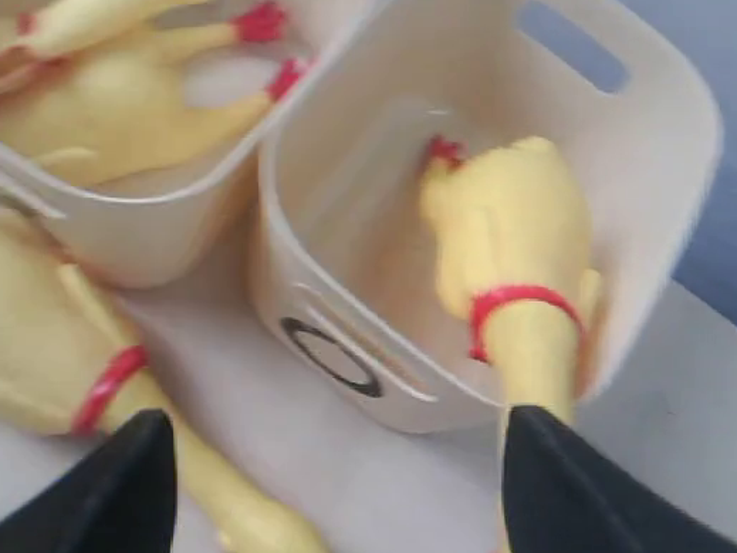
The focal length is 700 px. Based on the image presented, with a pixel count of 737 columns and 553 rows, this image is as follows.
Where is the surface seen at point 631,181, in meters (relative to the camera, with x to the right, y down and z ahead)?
(0.153, -0.056, 0.418)

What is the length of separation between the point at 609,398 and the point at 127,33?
371mm

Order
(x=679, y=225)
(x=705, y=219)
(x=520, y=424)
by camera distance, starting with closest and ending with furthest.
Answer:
(x=520, y=424), (x=679, y=225), (x=705, y=219)

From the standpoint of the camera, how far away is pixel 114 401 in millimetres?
328

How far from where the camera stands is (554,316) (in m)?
0.31

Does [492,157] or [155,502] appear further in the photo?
[492,157]

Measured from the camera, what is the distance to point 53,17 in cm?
33.5

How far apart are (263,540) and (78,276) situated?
157mm

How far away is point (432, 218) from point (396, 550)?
18.8 centimetres

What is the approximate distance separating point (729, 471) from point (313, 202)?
13.01 inches

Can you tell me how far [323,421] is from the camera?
0.41 meters

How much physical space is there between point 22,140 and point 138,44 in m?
0.08

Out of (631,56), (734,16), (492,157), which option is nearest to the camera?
(492,157)

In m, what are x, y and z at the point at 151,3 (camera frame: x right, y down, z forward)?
(-0.110, -0.138, 0.350)

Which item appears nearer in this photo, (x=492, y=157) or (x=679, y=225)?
(x=679, y=225)

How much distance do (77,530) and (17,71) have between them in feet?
1.08

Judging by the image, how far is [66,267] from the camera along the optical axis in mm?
343

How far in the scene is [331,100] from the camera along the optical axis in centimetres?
34.3

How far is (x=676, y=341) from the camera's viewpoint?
507 millimetres

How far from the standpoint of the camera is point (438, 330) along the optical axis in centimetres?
44.8

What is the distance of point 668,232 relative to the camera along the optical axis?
13.96 inches

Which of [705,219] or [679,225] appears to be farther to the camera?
[705,219]

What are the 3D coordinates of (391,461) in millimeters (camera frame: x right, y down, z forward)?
(13, 109, 415)
